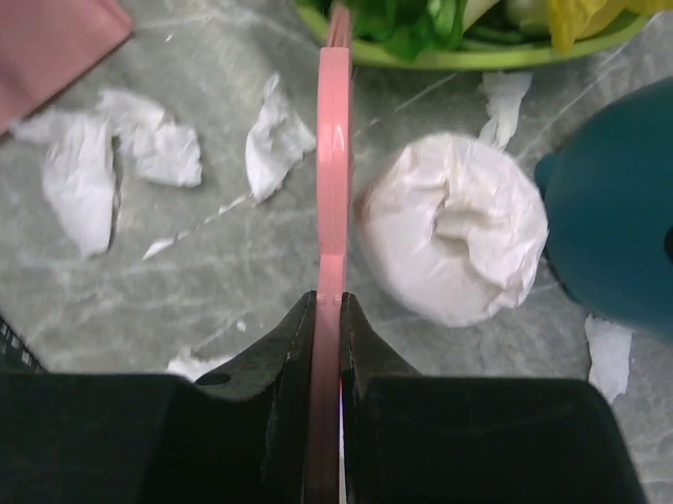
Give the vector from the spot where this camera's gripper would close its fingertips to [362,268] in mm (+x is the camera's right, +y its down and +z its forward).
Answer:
(20, -3, 195)

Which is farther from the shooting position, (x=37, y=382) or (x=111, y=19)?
(x=111, y=19)

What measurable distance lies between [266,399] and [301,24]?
0.326 meters

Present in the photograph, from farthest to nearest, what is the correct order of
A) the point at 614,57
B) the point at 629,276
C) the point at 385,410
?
1. the point at 614,57
2. the point at 629,276
3. the point at 385,410

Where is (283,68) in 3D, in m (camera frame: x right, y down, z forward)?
(-0.047, -0.139, 0.315)

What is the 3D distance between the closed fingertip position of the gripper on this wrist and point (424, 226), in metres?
0.103

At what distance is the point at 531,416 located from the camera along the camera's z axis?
0.102 feet

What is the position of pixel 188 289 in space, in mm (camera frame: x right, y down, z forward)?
(-119, 30, 317)

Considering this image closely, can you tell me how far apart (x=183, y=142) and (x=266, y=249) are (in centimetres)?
9.9

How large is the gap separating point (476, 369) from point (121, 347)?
11.80 inches

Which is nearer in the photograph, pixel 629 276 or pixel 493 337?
pixel 629 276

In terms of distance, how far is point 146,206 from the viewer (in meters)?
0.304

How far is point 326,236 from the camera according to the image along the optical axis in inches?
5.28

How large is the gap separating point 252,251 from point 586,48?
279mm

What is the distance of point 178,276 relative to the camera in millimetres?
314

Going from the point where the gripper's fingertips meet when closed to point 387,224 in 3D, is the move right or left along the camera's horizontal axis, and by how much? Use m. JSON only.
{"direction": "right", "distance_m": 0.029}

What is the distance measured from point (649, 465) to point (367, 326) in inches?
19.79

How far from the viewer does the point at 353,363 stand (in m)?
0.083

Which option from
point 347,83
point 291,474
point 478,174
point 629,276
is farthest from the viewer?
point 629,276

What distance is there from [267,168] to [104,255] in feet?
0.446

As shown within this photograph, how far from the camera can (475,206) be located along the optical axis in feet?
0.779

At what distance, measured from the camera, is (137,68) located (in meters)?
0.294

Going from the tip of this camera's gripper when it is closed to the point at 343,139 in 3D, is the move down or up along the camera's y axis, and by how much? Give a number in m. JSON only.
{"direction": "up", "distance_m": 0.052}

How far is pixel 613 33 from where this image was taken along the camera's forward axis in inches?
11.17

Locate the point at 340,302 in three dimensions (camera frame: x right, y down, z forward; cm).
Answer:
(-0.1, 1.6, 12.7)

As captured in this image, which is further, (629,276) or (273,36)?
(273,36)

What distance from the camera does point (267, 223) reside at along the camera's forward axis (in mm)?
324
